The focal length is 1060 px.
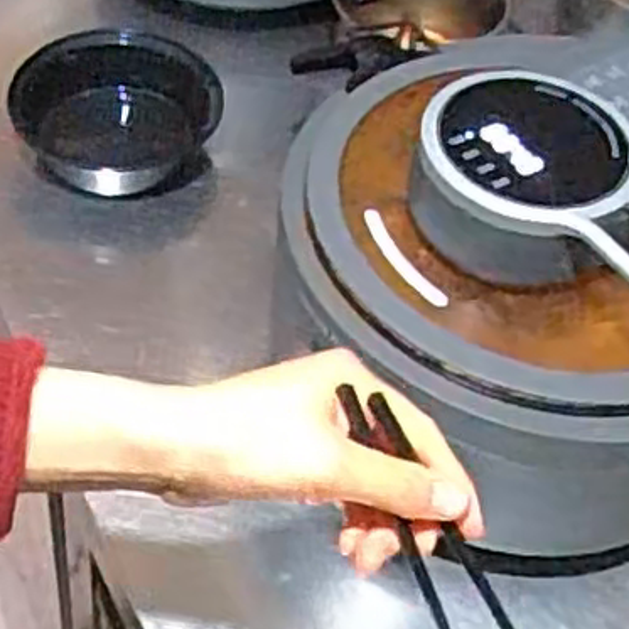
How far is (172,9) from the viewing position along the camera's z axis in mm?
1015

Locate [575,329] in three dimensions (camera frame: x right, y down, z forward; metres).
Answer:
(0.138, 0.006, 0.586)

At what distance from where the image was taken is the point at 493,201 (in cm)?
55.0

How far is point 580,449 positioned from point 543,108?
18.4 cm

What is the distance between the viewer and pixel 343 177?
0.65 m

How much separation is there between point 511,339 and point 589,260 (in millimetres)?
67

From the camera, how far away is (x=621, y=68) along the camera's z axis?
64.5 cm

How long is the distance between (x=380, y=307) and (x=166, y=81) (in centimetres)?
40.6

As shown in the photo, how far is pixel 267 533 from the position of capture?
0.69m

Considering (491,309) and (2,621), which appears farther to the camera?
(2,621)

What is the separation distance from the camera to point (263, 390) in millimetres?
449

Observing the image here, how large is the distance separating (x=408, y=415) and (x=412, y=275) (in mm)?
134

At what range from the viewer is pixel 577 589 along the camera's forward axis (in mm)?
689

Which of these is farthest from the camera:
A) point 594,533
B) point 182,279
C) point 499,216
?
point 182,279

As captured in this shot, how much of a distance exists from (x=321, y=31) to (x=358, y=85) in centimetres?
30.6

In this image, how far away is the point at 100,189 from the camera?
83.9 cm

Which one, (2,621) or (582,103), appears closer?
(582,103)

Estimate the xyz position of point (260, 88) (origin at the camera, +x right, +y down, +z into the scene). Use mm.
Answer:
(-51, -215, 995)

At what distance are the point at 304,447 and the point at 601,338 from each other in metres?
0.22

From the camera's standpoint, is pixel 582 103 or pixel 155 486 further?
pixel 582 103

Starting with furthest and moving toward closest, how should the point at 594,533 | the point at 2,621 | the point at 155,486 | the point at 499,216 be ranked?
the point at 2,621 → the point at 594,533 → the point at 499,216 → the point at 155,486

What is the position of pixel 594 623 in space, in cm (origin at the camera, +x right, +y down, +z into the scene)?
(16.3, 17.8, 67.7)

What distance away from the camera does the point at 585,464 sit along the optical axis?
0.57 m
